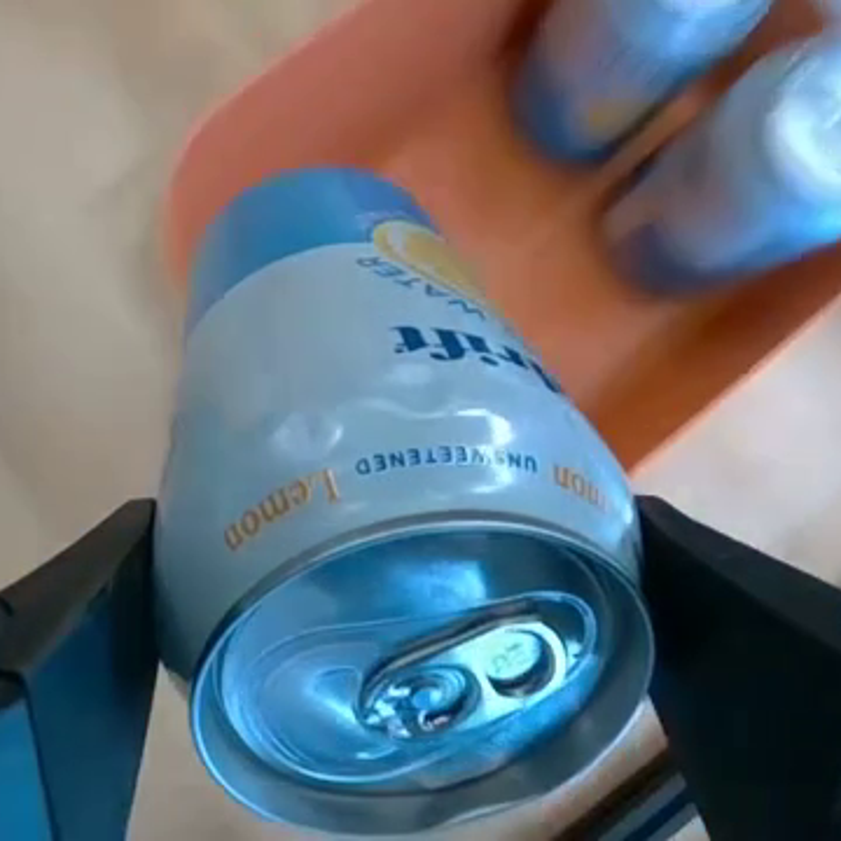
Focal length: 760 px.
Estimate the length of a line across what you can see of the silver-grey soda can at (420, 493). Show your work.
Actual span ≈ 5.7 cm
Endpoints: (156, 528), (619, 467)
Apparent span = √((619 − 156)² + (528 − 467)²) = 467 px
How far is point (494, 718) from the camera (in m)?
0.097
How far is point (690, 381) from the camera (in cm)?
31.7
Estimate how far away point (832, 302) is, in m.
0.283
